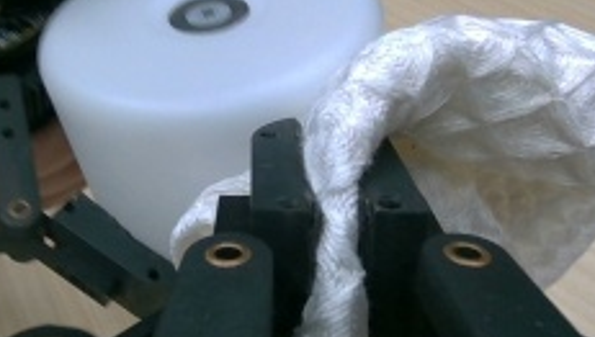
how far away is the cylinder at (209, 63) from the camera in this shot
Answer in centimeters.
11.7 cm
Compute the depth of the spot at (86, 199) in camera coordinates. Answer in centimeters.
13.5 cm
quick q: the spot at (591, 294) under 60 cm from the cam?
Yep
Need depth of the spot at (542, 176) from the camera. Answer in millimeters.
107 mm
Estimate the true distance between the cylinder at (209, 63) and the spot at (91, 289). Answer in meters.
0.063 m
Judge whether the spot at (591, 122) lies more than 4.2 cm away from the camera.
Yep
